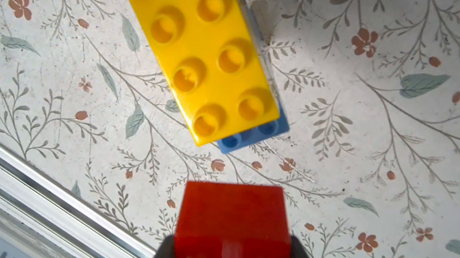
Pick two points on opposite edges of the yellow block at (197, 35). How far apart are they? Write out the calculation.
Actual span ≈ 3.1 cm
Edge pixels: (155, 55), (243, 14)
Apparent span = sqrt((243 - 155)^2 + (55 - 14)^2) = 97 px
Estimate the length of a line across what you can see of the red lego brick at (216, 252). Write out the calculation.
Actual span ≈ 3.2 cm
Edge pixels: (175, 250), (288, 257)
Apparent span = sqrt((288 - 175)^2 + (257 - 250)^2) = 113 px
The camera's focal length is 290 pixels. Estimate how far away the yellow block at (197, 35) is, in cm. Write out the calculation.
Depth = focal length * actual span / apparent span = 290 * 3.1 / 97 = 9.3 cm
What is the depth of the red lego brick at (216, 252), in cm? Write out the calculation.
Depth = focal length * actual span / apparent span = 290 * 3.2 / 113 = 8.2 cm
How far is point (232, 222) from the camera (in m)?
0.085
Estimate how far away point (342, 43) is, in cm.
20.3
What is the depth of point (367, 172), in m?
0.231
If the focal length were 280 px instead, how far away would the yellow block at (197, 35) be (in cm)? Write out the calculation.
Depth = focal length * actual span / apparent span = 280 * 3.1 / 97 = 8.9 cm
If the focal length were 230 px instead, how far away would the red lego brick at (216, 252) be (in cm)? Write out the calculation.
Depth = focal length * actual span / apparent span = 230 * 3.2 / 113 = 6.5 cm
